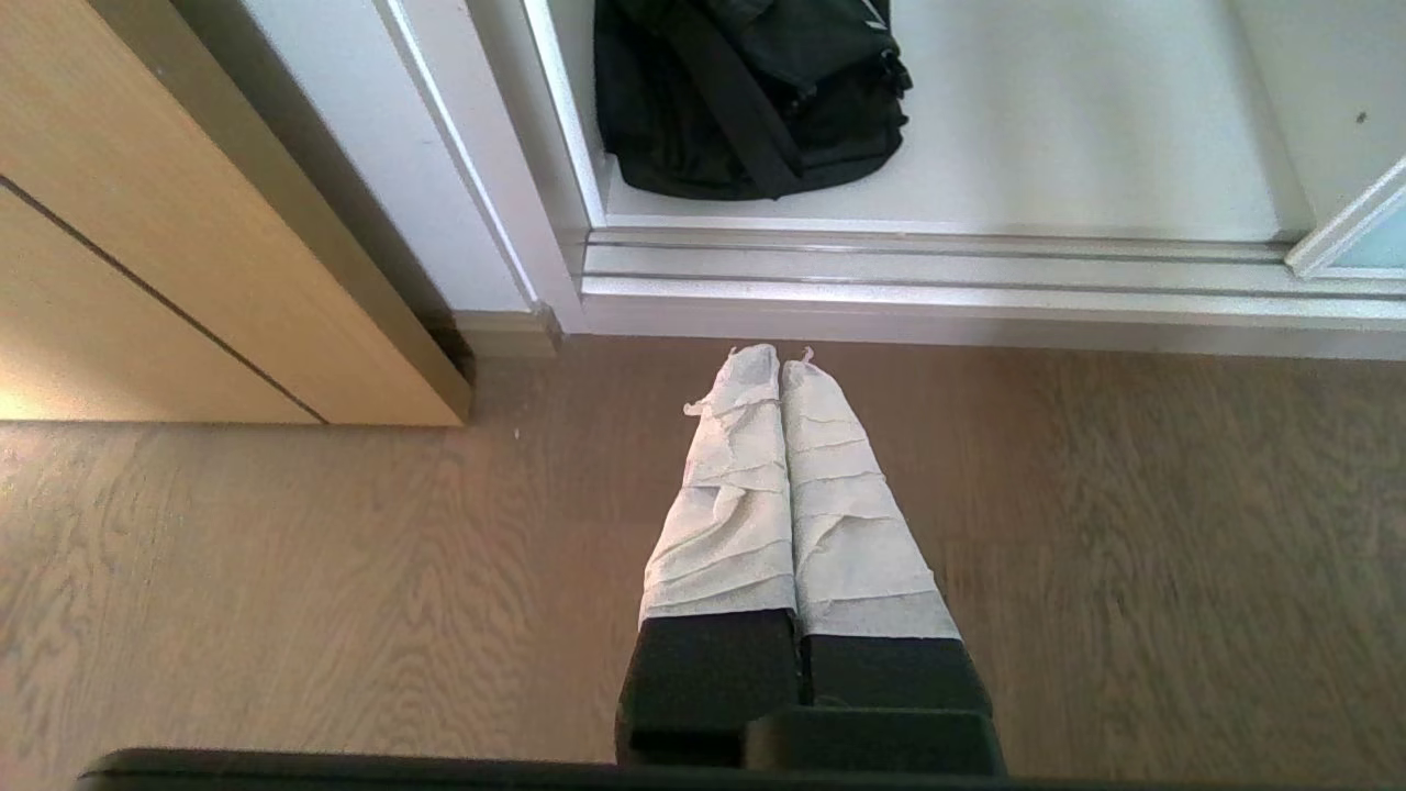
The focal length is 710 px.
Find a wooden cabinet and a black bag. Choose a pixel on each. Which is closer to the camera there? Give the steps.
Wooden cabinet: at (165, 243), depth ≈ 48.1 cm
Black bag: at (746, 87), depth ≈ 70.7 cm
Compare the depths: 48.1 < 70.7
Closer: wooden cabinet
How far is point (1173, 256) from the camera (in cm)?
76.4
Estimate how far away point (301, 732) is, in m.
0.67
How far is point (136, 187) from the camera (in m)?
0.43
